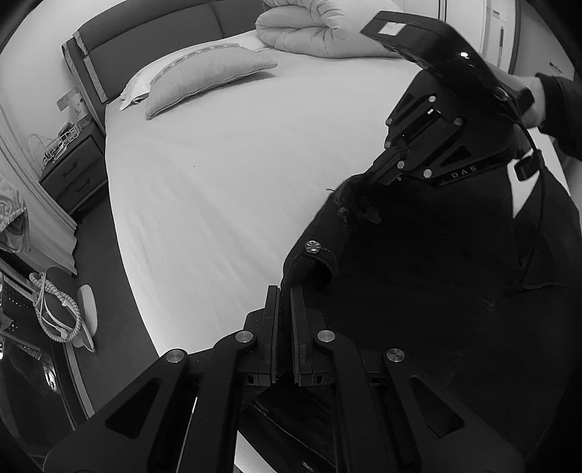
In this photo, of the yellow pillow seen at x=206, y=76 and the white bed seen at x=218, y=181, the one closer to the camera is the white bed.
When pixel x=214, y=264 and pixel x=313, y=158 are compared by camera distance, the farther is pixel x=313, y=158.
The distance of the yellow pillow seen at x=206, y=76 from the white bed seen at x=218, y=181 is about 54.7cm.
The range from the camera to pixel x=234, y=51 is 62.8cm.
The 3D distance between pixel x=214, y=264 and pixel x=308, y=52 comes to 107.0cm.
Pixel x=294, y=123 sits 42.7cm from the camera.
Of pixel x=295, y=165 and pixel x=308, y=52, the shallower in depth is pixel x=295, y=165.
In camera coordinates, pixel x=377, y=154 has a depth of 34.5cm.
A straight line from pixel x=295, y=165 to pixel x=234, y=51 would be 68.9cm long.
